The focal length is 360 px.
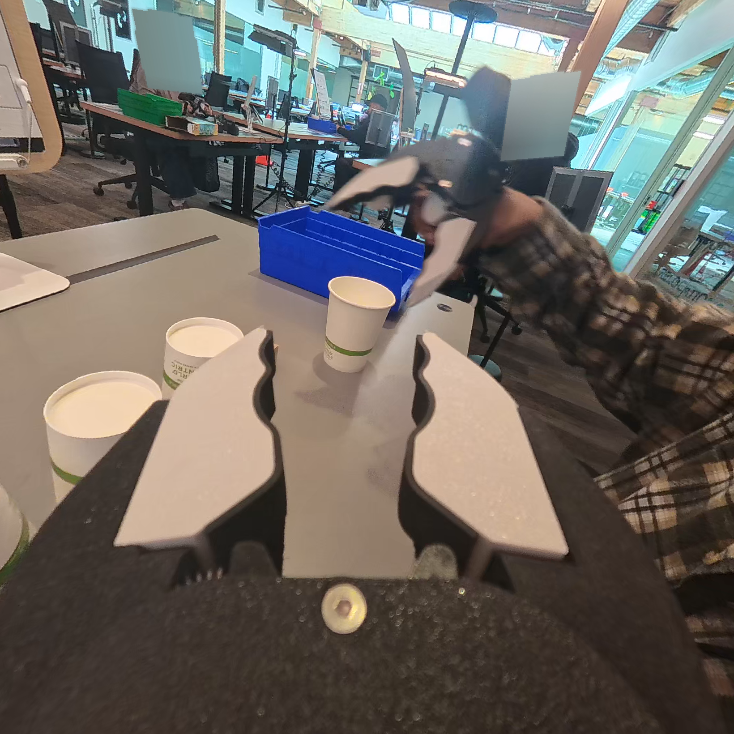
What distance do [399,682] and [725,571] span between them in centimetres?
31.7

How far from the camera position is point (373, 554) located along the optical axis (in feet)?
0.998

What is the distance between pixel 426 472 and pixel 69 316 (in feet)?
1.806

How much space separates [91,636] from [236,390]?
0.178 ft

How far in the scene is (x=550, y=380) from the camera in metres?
2.251

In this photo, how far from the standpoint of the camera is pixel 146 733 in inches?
1.51

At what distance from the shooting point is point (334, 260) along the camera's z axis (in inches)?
24.51

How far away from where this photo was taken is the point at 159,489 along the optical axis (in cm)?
6.7

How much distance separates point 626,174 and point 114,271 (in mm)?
6125

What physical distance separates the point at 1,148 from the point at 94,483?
1.869 ft

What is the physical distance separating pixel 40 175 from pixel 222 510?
425.5cm

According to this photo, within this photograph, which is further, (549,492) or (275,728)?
(549,492)

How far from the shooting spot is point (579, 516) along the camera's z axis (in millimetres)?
69

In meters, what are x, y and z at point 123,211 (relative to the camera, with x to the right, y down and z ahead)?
(-1.924, -1.230, 2.710)

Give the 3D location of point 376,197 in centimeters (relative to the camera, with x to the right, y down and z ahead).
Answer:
(0.8, -16.9, 35.6)

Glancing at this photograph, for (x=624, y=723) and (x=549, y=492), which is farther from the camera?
(x=549, y=492)

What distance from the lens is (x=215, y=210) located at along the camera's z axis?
3303 millimetres

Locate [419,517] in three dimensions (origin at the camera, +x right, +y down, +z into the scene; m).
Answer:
(0.010, 0.030, 0.074)

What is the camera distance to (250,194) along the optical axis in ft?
11.064

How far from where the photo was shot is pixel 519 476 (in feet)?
0.247
